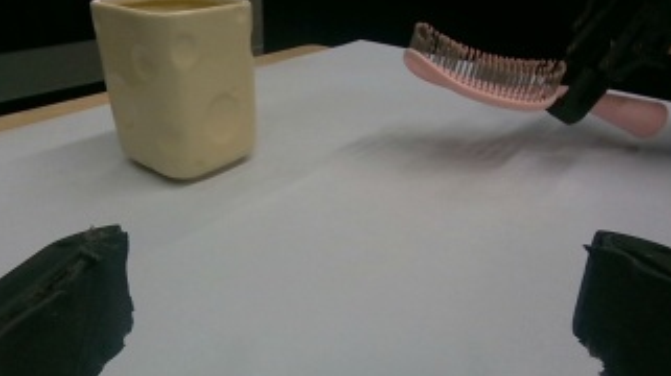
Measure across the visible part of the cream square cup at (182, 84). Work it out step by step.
True size ≈ 9.8 cm
Edges: (107, 88), (253, 81)
Size in pixels = √((253 - 107)² + (88 - 81)²) = 146 px
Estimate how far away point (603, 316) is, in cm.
8.1
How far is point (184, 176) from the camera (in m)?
0.31
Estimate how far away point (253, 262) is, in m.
0.25
